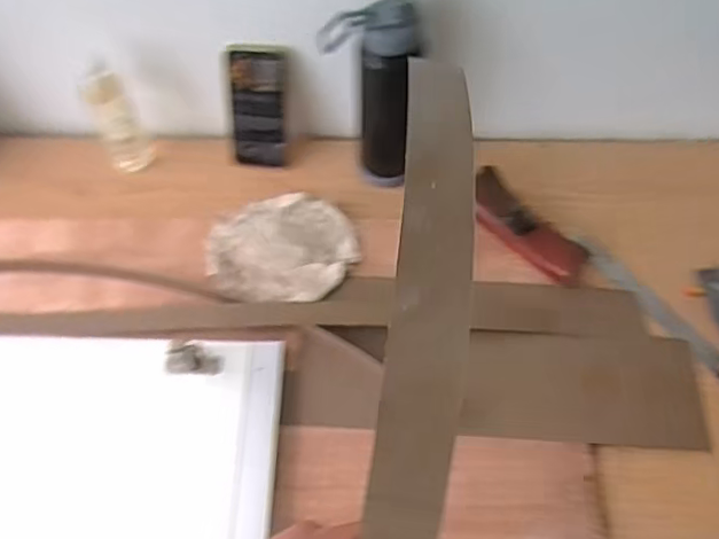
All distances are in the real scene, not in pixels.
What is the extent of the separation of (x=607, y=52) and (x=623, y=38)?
1.05 inches

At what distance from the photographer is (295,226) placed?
2.768 ft

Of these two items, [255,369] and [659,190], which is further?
[659,190]

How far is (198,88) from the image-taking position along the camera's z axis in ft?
2.87

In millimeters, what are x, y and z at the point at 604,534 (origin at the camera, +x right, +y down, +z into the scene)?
(240, 261, 676)

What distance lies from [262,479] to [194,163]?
18.33 inches

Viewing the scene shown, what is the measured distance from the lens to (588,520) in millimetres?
679

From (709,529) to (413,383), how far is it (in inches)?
20.37

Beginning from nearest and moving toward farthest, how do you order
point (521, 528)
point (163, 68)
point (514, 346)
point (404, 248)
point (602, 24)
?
point (404, 248)
point (521, 528)
point (514, 346)
point (163, 68)
point (602, 24)

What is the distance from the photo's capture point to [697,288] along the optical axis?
0.83 m

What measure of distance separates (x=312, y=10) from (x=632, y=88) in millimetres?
475

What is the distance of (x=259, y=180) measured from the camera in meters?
0.94

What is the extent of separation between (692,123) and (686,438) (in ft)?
1.58

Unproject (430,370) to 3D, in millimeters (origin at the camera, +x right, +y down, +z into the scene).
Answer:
(35, 51, 340)

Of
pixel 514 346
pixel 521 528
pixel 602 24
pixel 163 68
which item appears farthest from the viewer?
pixel 602 24

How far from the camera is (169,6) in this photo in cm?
82.9

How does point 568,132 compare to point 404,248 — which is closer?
point 404,248

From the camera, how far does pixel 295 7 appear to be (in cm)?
89.7

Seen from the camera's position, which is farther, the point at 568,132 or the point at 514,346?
the point at 568,132

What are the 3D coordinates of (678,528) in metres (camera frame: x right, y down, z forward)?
(0.317, 0.258, 0.692)

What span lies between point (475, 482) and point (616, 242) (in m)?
0.40

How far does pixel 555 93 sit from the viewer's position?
3.400 feet

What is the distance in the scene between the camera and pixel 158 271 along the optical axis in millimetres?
833
